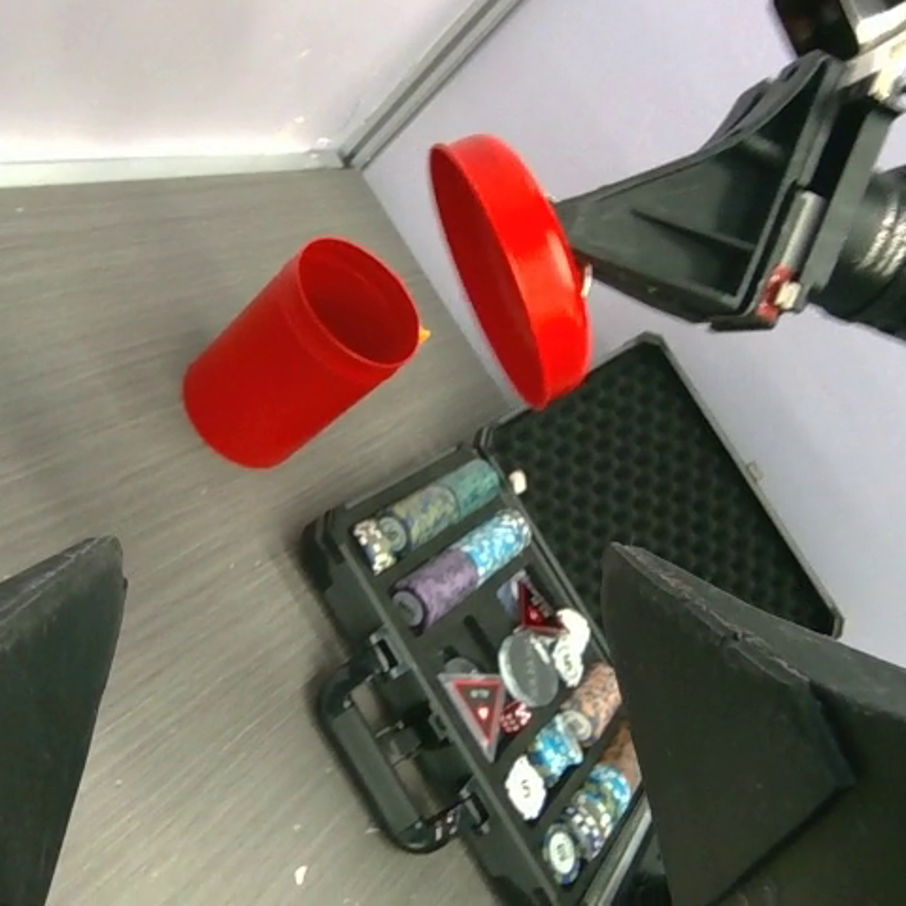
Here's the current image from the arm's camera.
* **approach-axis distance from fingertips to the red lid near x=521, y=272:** 14 cm
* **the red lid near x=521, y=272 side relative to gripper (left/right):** right
